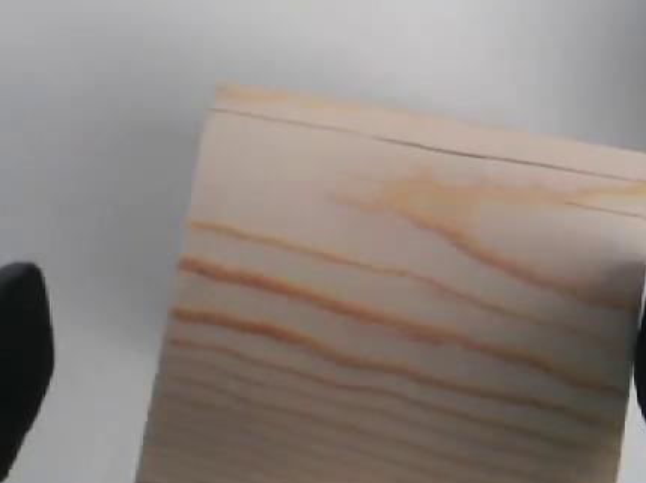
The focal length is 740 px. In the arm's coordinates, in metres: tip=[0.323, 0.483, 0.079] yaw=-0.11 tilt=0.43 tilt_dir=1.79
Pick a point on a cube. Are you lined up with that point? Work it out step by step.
Cube: pixel (411, 316)
Going straight down, the gripper lands at: (344, 358)
Offset right in the image: about 0.010 m
Offset up in the image: about 0.008 m
Image right, in the arm's axes = (cos(yaw), sin(yaw)) = (cos(-0.11), sin(-0.11)) = (0.994, -0.110)
Image up, in the arm's axes = (-sin(yaw), cos(yaw)) = (0.110, 0.994)
Move = offset right * image right + offset up * image up = 0.010 * (0.994, -0.110) + 0.008 * (0.110, 0.994) = (0.011, 0.007) m
Goal = tip + move = (0.323, 0.483) + (0.011, 0.007) = (0.334, 0.490) m
Length of the move = sqrt(0.011^2 + 0.007^2) = 0.013 m
Lined up (within 0.02 m)? 0.013 < 0.02, so yes
